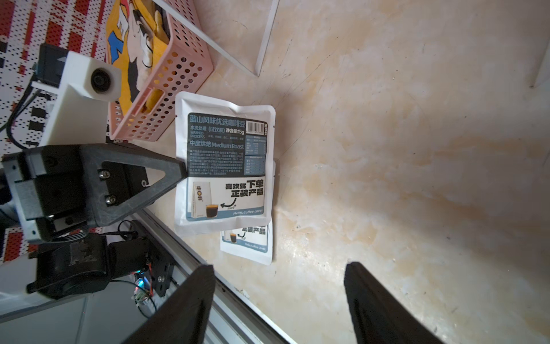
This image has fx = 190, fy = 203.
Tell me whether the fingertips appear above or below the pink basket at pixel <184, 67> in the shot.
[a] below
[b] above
[a] below
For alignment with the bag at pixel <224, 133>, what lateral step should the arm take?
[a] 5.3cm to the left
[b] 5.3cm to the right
[a] 5.3cm to the left
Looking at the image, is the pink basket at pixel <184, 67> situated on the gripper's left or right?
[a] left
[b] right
[a] left
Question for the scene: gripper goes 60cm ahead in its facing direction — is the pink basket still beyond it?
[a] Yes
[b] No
[b] No
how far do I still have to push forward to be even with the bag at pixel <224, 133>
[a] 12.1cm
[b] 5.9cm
[a] 12.1cm
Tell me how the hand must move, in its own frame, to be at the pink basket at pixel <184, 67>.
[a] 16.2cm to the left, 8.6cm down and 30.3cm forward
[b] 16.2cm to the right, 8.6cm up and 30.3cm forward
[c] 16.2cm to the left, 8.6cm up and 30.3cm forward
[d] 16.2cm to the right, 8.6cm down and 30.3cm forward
[c] 16.2cm to the left, 8.6cm up and 30.3cm forward
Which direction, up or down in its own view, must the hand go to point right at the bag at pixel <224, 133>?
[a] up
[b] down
[a] up
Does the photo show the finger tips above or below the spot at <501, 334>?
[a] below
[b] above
[b] above
